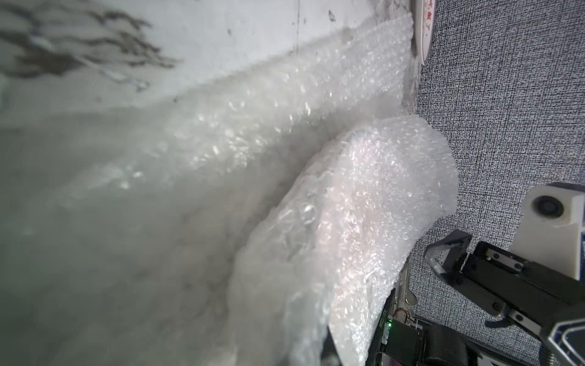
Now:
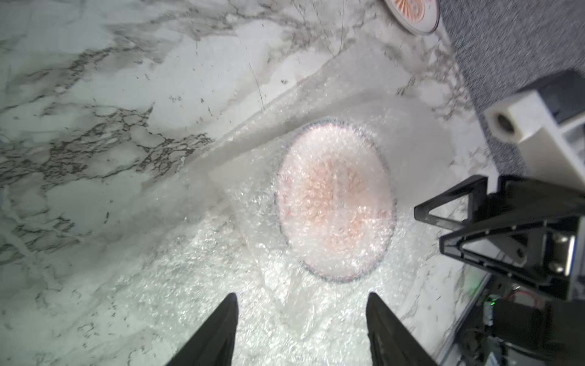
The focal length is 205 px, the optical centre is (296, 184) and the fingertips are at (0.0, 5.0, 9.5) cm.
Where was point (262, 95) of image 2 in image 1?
[300, 15]
